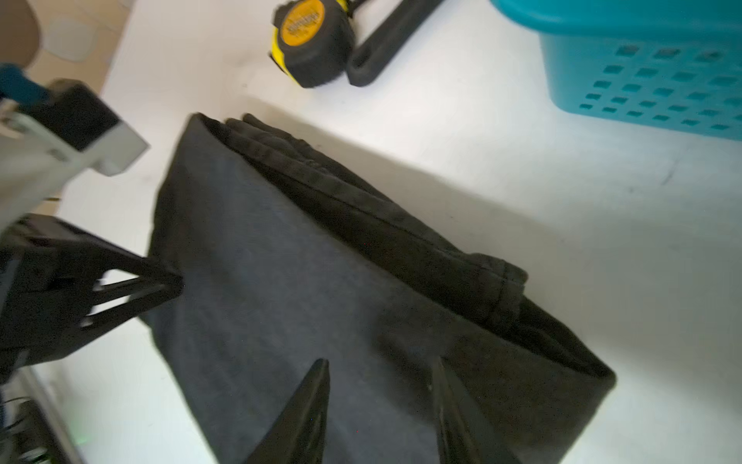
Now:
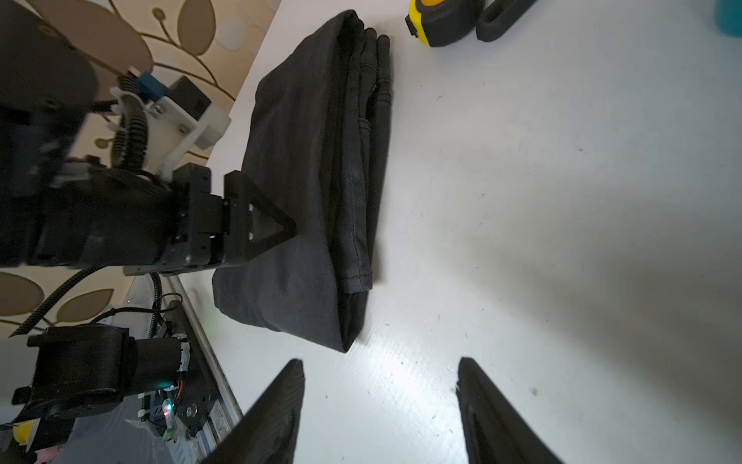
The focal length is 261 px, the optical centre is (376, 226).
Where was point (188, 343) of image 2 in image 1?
[48, 460]
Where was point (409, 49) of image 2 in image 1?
[285, 84]
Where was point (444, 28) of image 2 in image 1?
[311, 71]
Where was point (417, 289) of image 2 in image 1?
hidden
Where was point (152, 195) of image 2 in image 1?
moved
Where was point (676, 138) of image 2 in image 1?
[528, 206]
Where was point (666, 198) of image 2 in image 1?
[523, 268]
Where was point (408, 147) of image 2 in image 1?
hidden
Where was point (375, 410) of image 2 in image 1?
out of view
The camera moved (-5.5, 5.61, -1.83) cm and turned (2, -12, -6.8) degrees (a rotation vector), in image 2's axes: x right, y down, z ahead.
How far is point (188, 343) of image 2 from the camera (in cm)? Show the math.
In image 1: (48, 460)
Lens distortion: small, but non-square pixels can throw off triangulation
Estimated depth ≈ 37.3 cm
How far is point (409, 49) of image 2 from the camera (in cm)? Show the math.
In image 1: (285, 84)
Lens distortion: small, but non-square pixels can throw off triangulation
Estimated depth ≈ 28.5 cm
